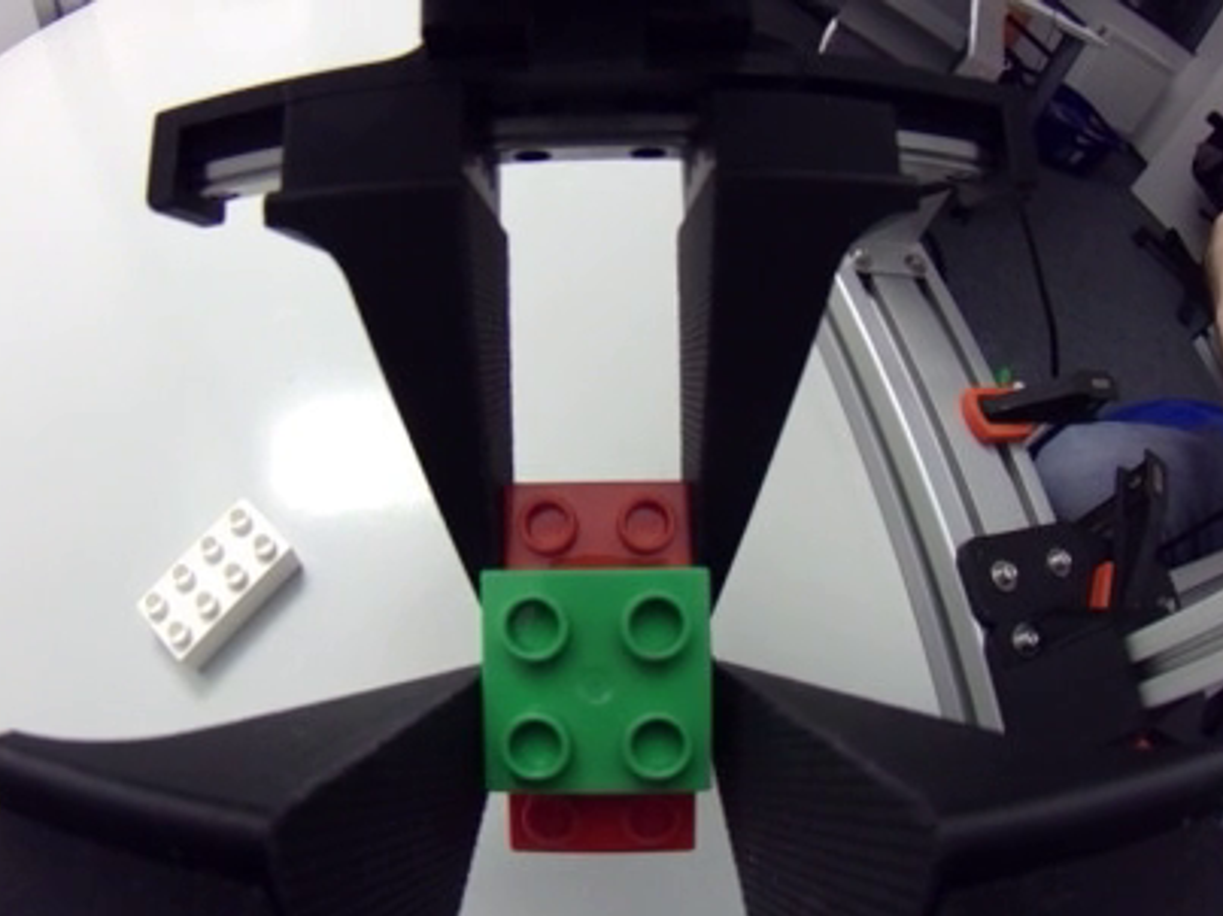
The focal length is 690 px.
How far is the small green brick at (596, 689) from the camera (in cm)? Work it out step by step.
True size ≈ 3.2 cm
Endpoints: (594, 572), (598, 794)
Size in the image = √((598 − 594)² + (794 − 572)²) = 222 px
Depth = focal length × true size ÷ size in the image = 690 × 3.2 ÷ 222 = 9.9 cm
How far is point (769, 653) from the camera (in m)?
0.275
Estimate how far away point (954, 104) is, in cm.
9.5
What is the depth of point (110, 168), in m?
0.349
